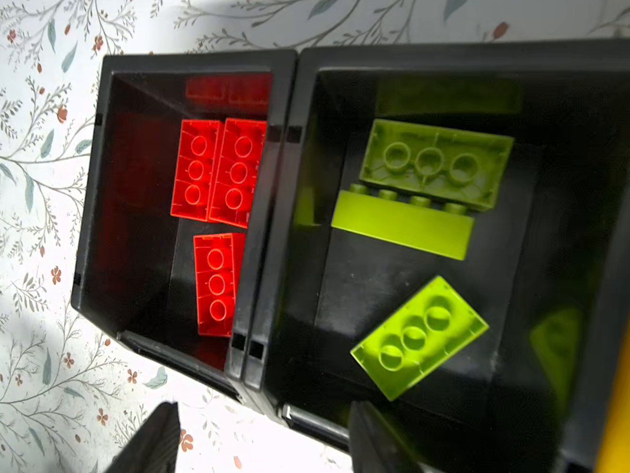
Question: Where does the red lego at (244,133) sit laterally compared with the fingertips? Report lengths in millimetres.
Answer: Something like 17 mm to the left.

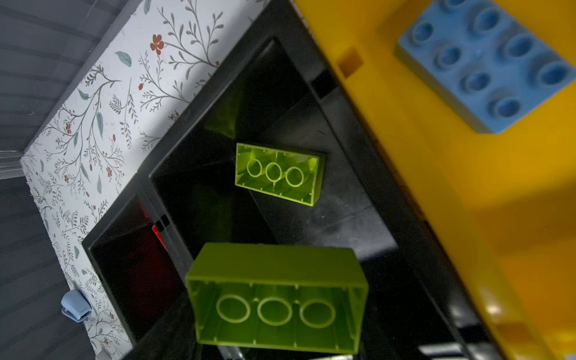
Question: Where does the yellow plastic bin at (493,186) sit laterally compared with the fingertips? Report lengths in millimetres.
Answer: Something like 117 mm to the right.

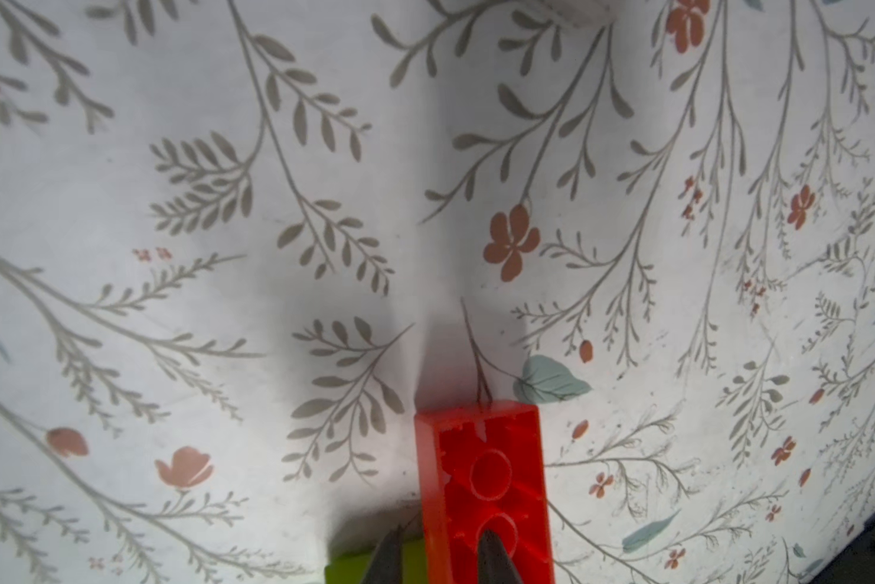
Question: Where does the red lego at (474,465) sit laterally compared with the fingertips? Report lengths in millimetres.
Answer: Something like 11 mm to the right.

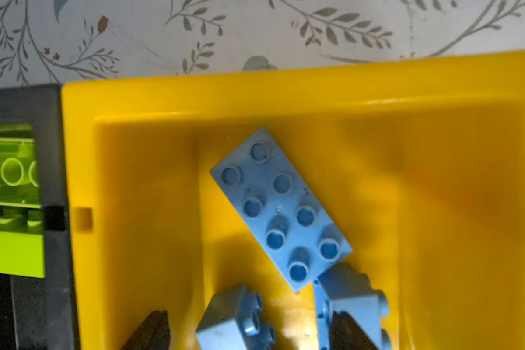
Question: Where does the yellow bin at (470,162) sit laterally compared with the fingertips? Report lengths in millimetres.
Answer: Something like 59 mm to the right.

